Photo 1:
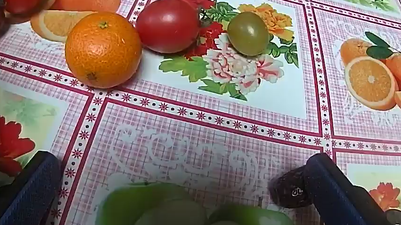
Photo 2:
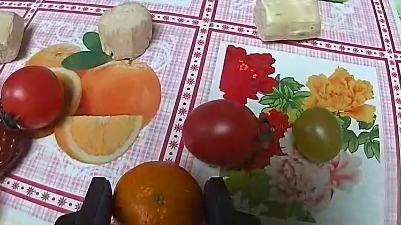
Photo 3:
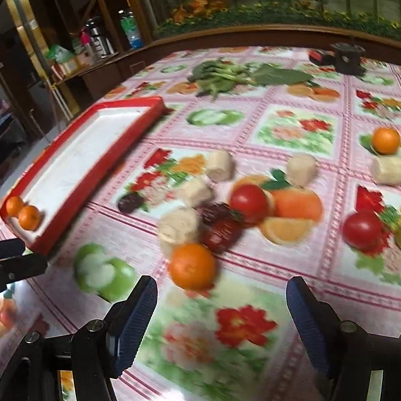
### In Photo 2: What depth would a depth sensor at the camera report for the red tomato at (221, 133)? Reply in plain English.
Roughly 13.1 centimetres from the viewpoint.

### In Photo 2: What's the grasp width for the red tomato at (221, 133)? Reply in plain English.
Around 3.3 centimetres across.

